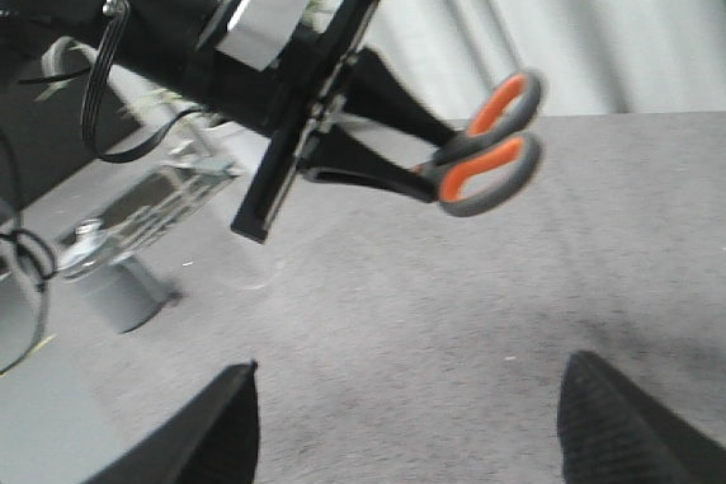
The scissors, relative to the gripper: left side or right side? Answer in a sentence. It's right for the scissors.
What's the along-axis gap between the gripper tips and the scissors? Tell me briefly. About 224 mm, forward only.
